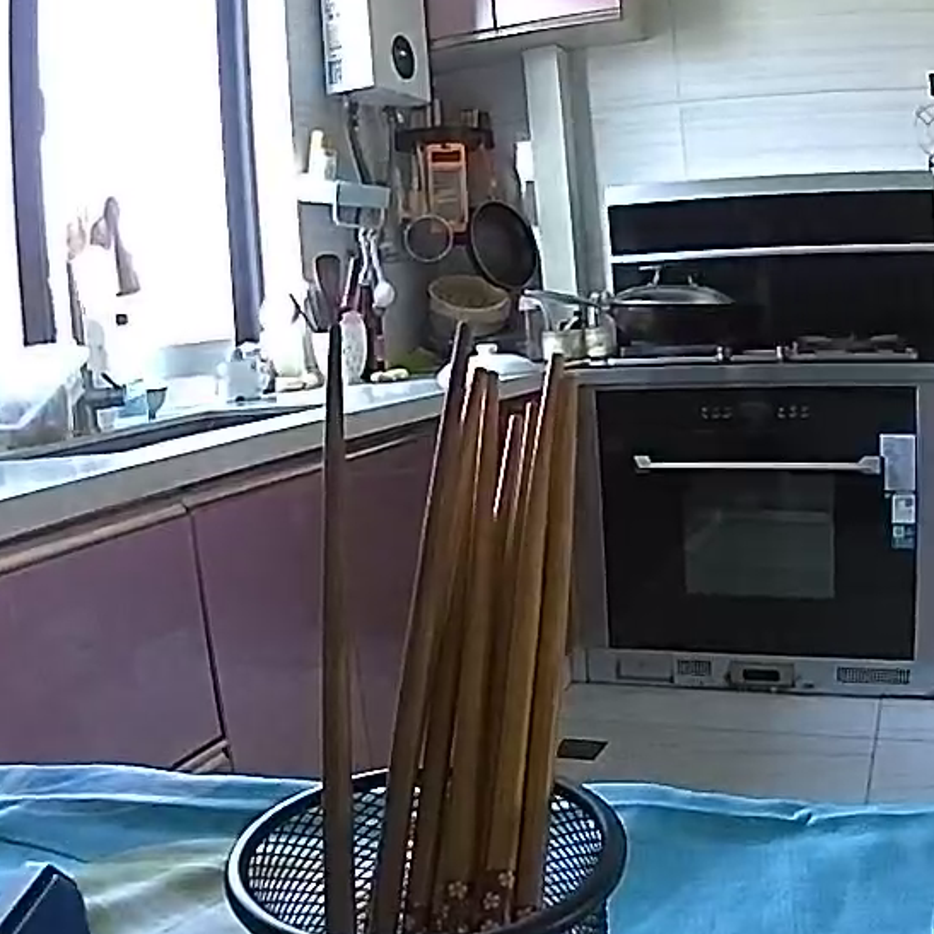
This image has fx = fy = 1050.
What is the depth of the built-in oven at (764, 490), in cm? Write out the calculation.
Physical size ≈ 77.8 cm
Edges: (764, 362), (764, 687)
Size in the image = 687 − 362 = 325 px
Distance from the camera = focal length × physical size ÷ size in the image = 1050 × 77.8 ÷ 325 = 251.4 cm
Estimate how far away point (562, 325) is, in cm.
281.9
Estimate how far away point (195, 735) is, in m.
1.277
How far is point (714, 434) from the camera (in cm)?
238.7
